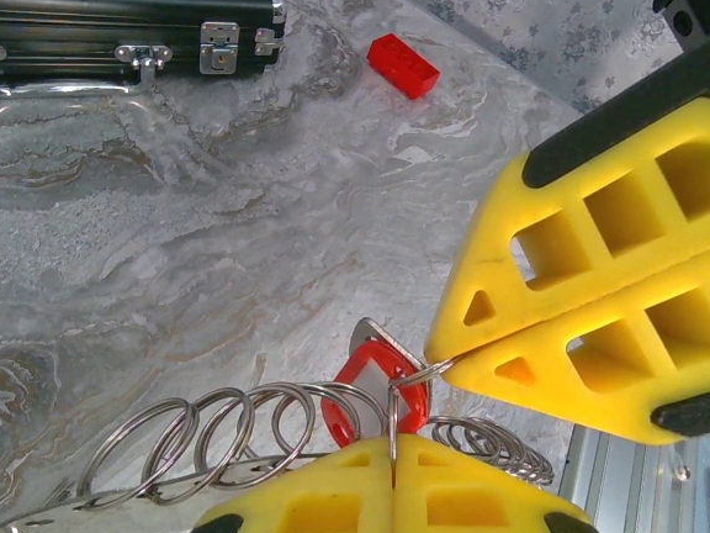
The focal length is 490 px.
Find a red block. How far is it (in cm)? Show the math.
Position in the image: (392, 58)
Edges: (373, 41), (430, 89)
Apparent span = √((430 - 373)² + (89 - 41)²) = 75 px
Real span ≈ 6.9 cm
Distance from the camera = focal length · real span / apparent span = 490 · 6.9 / 75 = 45.1 cm
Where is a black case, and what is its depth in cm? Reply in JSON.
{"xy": [44, 31], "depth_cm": 28.9}
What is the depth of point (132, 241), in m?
0.289
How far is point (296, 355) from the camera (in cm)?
28.9
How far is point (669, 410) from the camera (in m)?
0.073
